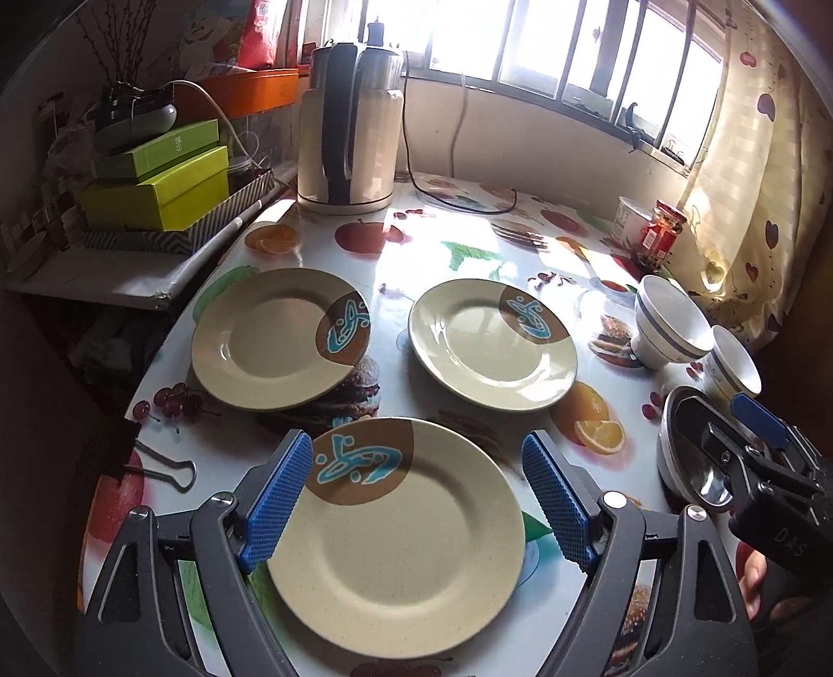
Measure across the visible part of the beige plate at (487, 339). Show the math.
Real size ≈ 14.5 cm
Edge pixels: (413, 306), (573, 382)
Size in the image = √((573 - 413)² + (382 - 306)²) = 177 px
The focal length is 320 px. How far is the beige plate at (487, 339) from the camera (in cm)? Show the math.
Distance = focal length · real size / size in the image = 320 · 14.5 / 177 = 26.2 cm
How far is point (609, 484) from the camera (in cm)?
19.4
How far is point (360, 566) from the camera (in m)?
0.145
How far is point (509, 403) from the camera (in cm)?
21.3
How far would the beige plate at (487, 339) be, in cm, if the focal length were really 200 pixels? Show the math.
Distance = focal length · real size / size in the image = 200 · 14.5 / 177 = 16.4 cm
